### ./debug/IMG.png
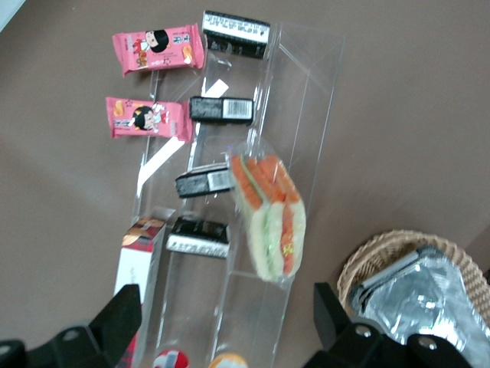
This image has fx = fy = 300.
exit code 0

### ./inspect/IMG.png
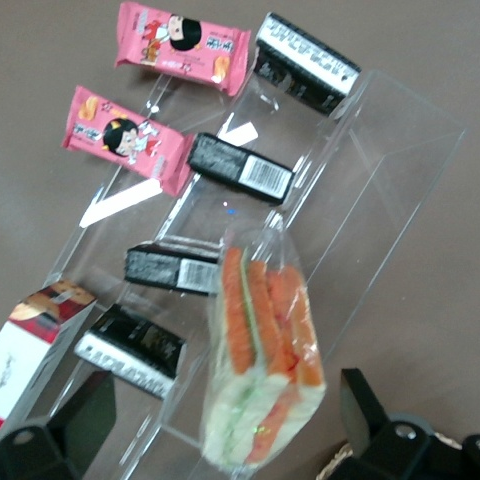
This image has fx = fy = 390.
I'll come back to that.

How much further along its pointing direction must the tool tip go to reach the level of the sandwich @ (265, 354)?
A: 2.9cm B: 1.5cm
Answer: B
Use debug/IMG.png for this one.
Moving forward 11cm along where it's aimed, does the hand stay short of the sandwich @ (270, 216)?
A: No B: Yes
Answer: A
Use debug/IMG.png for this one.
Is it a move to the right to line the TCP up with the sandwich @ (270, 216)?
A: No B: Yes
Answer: B
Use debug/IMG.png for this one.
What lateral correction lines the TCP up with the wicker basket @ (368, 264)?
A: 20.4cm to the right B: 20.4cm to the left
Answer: A
